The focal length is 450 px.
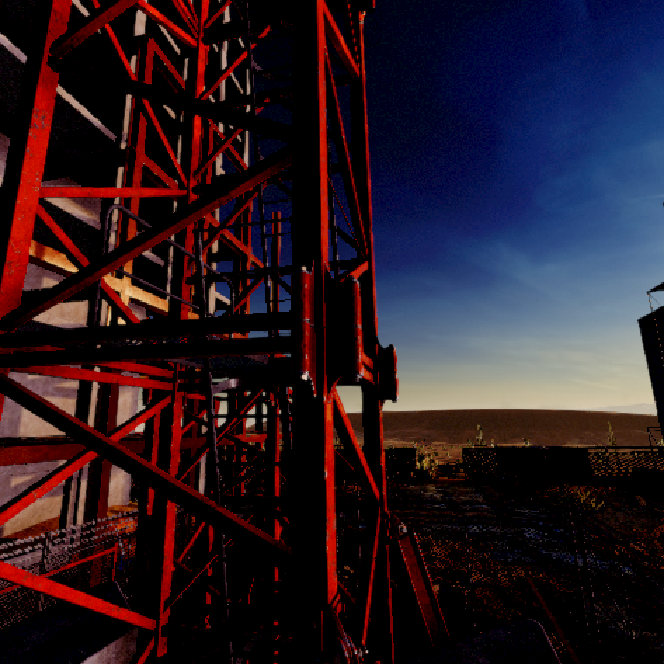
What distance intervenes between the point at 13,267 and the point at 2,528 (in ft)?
59.4

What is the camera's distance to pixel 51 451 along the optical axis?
9019mm

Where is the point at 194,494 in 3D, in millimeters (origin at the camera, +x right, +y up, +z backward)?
(-762, -884, -2496)

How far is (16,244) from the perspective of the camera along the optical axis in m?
3.14

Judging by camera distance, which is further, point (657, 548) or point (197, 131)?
point (657, 548)

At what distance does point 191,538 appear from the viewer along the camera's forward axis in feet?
30.4

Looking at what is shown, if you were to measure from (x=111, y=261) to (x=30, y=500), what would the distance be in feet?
6.21

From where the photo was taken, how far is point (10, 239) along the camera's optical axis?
10.2 ft

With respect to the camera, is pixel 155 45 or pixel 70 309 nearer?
pixel 155 45

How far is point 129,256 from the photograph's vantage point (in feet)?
9.61

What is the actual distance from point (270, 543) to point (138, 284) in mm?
23066

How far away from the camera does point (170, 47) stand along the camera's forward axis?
72.6ft

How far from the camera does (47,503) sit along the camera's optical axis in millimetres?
18276

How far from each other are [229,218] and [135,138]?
922cm

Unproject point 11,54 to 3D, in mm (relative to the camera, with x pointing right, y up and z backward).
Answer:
(-9974, 8653, -12863)

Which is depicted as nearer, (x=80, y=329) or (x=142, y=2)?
(x=80, y=329)

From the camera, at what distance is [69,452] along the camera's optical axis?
9483 mm

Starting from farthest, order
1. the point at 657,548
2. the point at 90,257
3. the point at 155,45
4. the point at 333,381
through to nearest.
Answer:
1. the point at 90,257
2. the point at 657,548
3. the point at 155,45
4. the point at 333,381

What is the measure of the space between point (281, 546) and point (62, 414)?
1592 mm

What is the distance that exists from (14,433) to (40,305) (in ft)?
58.1

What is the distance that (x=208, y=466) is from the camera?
10.2 metres

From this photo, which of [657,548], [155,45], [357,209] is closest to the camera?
[357,209]

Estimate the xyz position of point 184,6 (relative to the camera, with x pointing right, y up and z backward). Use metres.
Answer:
(-2.05, 4.52, -5.81)
